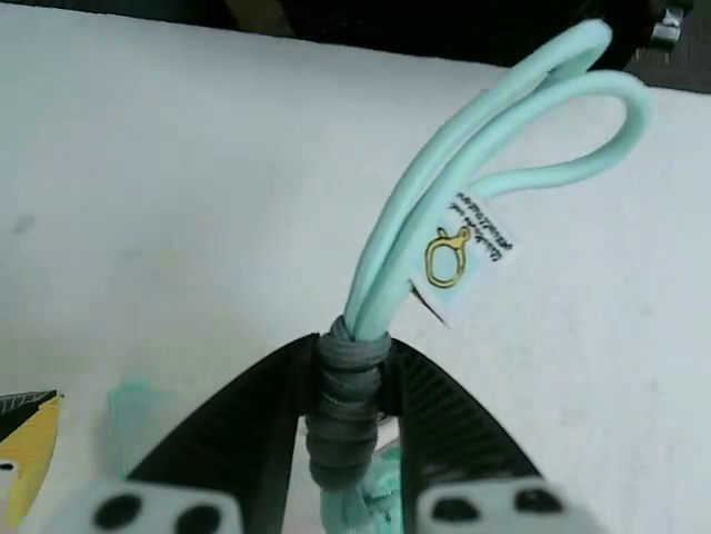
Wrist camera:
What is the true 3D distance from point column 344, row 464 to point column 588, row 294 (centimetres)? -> Close to 26.9 centimetres.
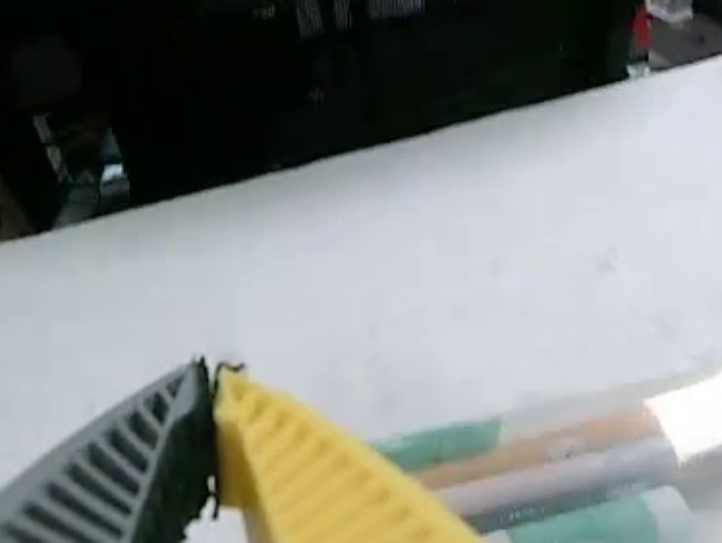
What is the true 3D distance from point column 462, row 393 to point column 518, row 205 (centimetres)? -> Close to 13.6 centimetres.
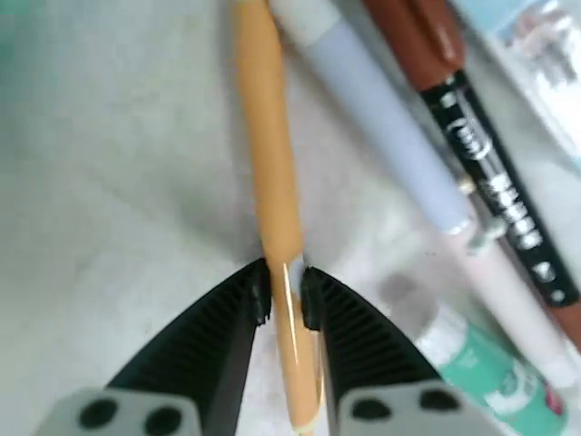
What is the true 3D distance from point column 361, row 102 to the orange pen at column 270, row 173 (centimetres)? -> Close to 3.1 centimetres.
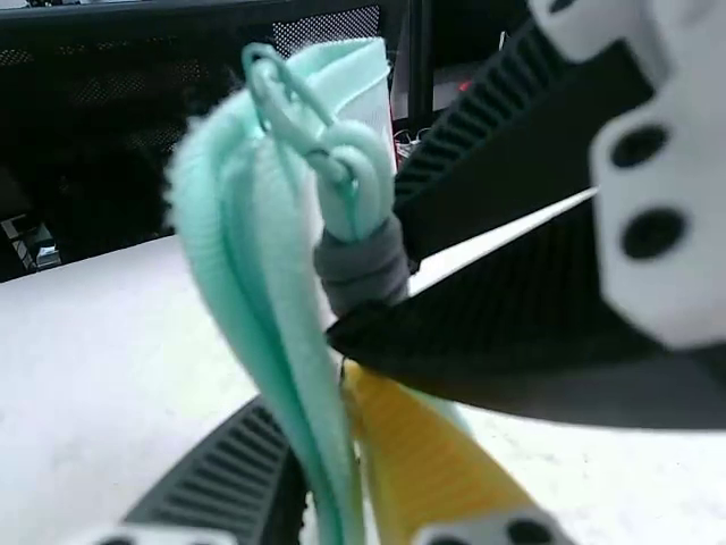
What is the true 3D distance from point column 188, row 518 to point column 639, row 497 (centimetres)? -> Close to 25.7 centimetres.
